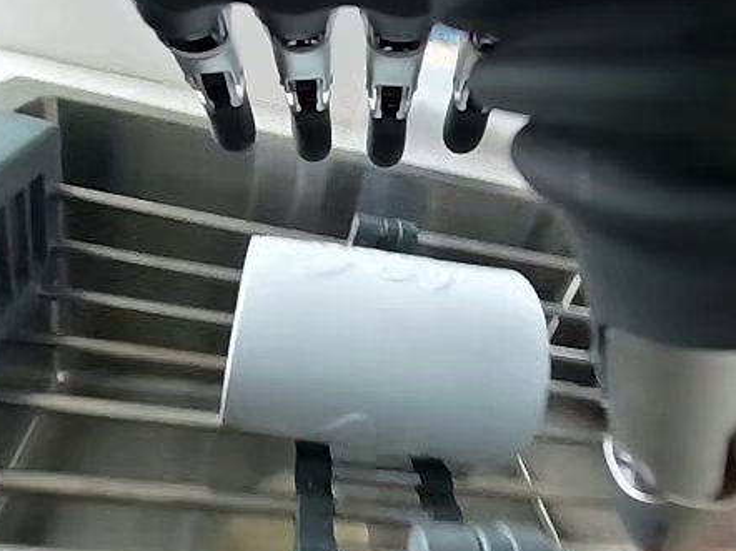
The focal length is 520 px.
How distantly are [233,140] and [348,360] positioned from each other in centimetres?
8.2

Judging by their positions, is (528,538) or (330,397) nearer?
(528,538)

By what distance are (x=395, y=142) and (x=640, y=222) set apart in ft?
0.39

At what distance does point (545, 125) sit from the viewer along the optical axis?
2.38 inches

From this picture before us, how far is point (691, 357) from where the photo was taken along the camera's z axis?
0.207 feet

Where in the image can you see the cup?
(385,347)

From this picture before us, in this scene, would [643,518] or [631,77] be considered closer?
[631,77]

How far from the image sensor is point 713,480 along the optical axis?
74 mm

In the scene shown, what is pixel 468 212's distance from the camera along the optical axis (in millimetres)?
347

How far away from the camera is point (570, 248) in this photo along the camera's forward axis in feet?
1.20

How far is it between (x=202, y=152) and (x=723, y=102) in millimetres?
296

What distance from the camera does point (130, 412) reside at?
0.23m

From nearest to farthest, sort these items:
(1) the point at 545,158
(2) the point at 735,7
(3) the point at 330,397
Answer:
(2) the point at 735,7
(1) the point at 545,158
(3) the point at 330,397

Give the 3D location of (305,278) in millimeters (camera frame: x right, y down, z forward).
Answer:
(-22, 1, 184)

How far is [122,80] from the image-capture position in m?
0.35

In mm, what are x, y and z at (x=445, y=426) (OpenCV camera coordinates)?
(28, 55, 191)

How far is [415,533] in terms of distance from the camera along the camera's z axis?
0.13 metres

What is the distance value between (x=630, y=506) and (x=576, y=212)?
5.4cm
